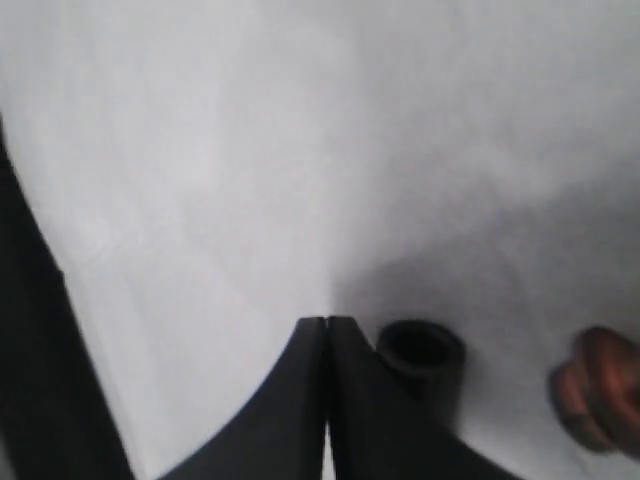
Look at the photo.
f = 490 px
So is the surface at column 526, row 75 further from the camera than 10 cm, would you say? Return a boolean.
False
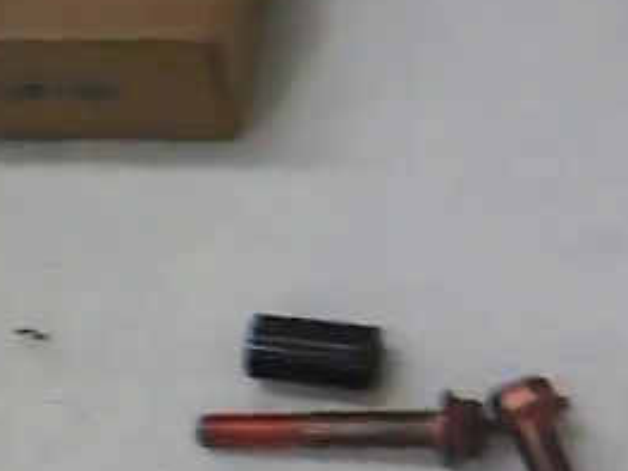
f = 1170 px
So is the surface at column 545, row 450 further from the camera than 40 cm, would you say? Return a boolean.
False
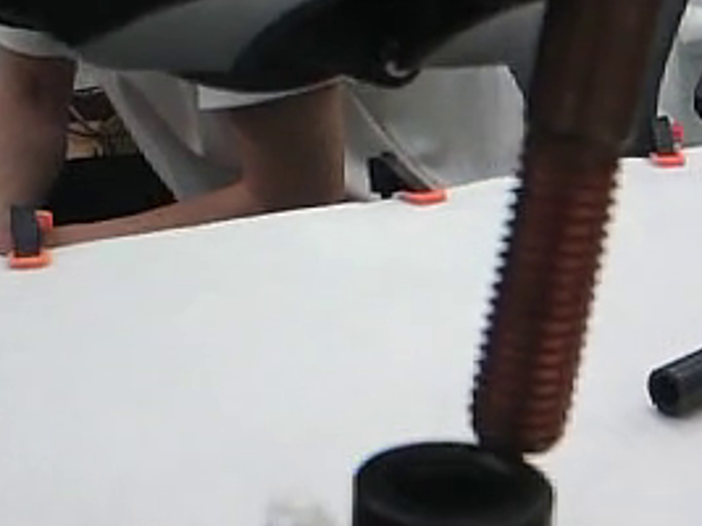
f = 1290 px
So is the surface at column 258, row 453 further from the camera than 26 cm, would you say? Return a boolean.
True
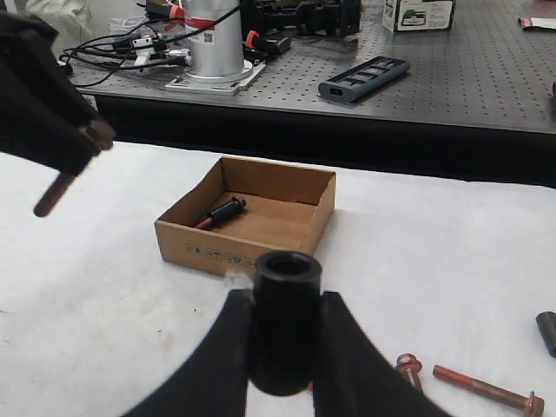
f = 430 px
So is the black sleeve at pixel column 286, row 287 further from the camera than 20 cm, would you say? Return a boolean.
False
